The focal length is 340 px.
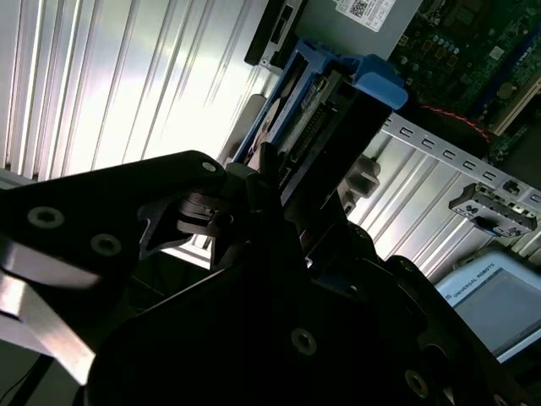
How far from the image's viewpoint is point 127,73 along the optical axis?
0.426 metres

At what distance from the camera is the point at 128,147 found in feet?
1.558

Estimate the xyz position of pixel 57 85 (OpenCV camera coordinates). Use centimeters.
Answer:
(-27.9, -15.3, 43.6)

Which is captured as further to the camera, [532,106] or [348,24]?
[532,106]

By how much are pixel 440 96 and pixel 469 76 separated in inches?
1.45

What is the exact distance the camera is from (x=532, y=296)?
1.790 feet

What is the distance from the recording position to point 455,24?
36.8cm

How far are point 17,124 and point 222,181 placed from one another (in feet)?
1.639

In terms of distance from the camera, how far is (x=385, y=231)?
0.527 m

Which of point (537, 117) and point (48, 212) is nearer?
point (48, 212)

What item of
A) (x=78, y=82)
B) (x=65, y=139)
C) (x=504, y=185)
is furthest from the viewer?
(x=65, y=139)

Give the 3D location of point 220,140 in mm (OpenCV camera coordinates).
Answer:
(-68, -84, 465)

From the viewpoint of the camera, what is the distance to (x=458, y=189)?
1.603 feet

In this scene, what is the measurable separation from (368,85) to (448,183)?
0.438 m

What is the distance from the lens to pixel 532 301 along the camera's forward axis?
1.811 ft

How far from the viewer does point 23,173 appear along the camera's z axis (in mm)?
501

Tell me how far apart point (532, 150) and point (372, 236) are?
23.5cm

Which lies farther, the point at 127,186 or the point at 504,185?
the point at 504,185

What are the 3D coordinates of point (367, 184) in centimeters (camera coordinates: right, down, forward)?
(13.1, -2.2, 44.9)

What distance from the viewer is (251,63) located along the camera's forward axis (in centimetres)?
25.7

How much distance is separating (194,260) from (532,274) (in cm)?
53.9

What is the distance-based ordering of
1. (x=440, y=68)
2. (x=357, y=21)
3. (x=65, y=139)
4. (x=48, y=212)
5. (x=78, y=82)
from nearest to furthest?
(x=48, y=212) → (x=357, y=21) → (x=440, y=68) → (x=78, y=82) → (x=65, y=139)

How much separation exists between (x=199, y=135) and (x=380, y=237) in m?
0.320
